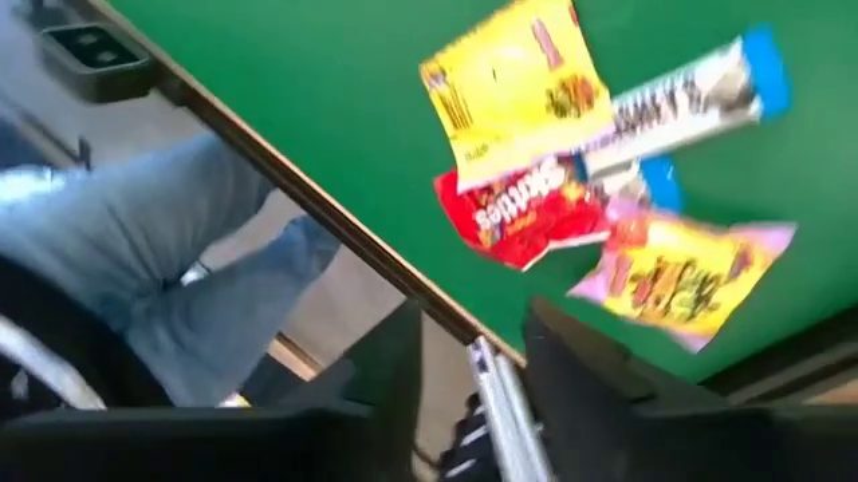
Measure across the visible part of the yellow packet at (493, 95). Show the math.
Real size ≈ 7.8 cm
Edges: (440, 116), (590, 57)
Size in the image = √((590 − 440)² + (116 − 57)²) = 161 px
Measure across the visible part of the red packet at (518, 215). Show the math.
Real size ≈ 8.6 cm
Edges: (453, 224), (603, 204)
Size in the image = √((603 − 453)² + (224 − 204)²) = 151 px
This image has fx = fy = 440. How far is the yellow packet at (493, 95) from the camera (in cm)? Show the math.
Depth = focal length × real size ÷ size in the image = 440 × 7.8 ÷ 161 = 21.3 cm
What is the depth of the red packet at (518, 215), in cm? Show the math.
Depth = focal length × real size ÷ size in the image = 440 × 8.6 ÷ 151 = 25.1 cm
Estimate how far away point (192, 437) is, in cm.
3.4
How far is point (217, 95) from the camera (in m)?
0.294
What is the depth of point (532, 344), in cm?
9.5
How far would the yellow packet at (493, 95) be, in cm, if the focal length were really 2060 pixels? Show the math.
Depth = focal length × real size ÷ size in the image = 2060 × 7.8 ÷ 161 = 99.8 cm
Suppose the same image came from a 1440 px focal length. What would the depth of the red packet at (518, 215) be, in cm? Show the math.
Depth = focal length × real size ÷ size in the image = 1440 × 8.6 ÷ 151 = 82.0 cm
